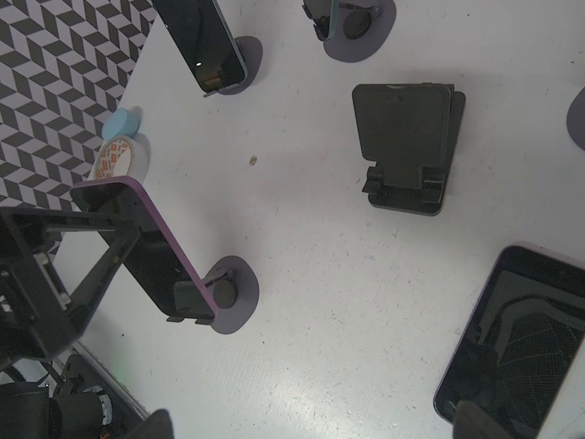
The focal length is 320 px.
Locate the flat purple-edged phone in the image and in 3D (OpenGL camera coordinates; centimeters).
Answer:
(522,339), at (17.9, -8.7, -23.0)

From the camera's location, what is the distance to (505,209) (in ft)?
0.872

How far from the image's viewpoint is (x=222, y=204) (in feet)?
1.341

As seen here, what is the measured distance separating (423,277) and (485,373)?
8.5 cm

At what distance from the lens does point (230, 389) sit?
333 mm

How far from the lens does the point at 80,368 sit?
43.6 cm

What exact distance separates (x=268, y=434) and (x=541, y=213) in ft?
1.034

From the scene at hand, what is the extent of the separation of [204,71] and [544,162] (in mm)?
380

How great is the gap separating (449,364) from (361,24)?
34.9 centimetres

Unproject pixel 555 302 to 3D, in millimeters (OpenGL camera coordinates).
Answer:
(202, -59, -228)

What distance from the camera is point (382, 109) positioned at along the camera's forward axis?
0.773 feet

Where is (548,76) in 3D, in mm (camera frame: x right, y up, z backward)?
(226, 118, -281)

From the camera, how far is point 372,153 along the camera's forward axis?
27.0 centimetres

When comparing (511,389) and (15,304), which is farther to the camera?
(511,389)

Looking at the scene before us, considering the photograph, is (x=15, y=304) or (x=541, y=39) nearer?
(x=15, y=304)

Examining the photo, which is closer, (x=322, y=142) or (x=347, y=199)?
(x=347, y=199)

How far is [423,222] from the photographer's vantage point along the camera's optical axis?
0.292 metres

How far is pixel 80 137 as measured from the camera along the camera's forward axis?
1.937 ft
